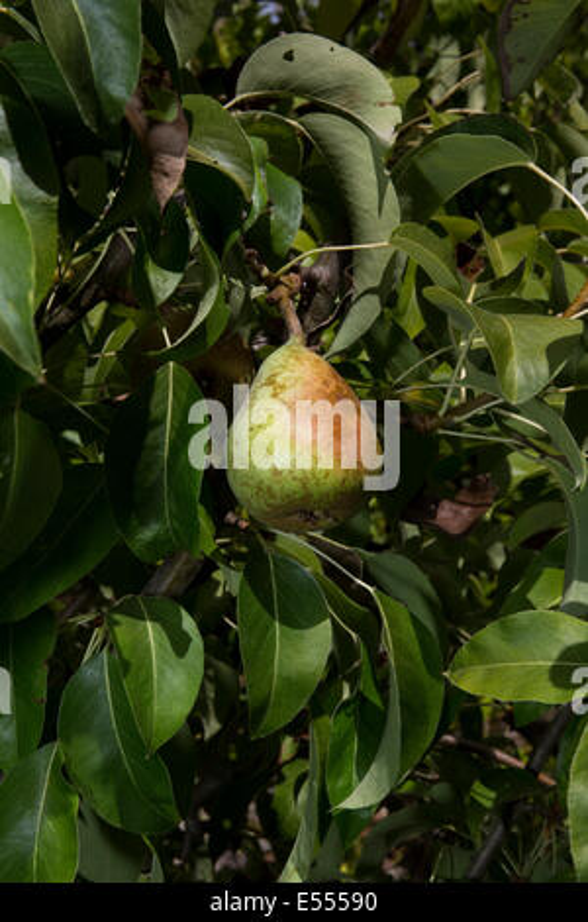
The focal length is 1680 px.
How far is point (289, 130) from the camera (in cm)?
67.4
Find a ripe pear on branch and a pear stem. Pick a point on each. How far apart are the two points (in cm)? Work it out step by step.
Ripe pear on branch: pixel (300, 440), depth: about 61.1 cm
Pear stem: pixel (289, 305), depth: about 65.6 cm
Gap in the image plane: about 5.3 cm
Depth gap = 65.6 - 61.1 = 4.5 cm
Total distance = sqrt(gap in the image plane^2 + depth gap^2) = sqrt(5.3^2 + 4.5^2) = 7.0 cm
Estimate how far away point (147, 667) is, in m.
0.632
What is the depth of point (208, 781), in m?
0.909
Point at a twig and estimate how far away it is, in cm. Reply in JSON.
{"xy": [516, 807], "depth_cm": 89.2}
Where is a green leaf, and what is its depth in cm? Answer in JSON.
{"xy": [361, 214], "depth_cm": 65.3}
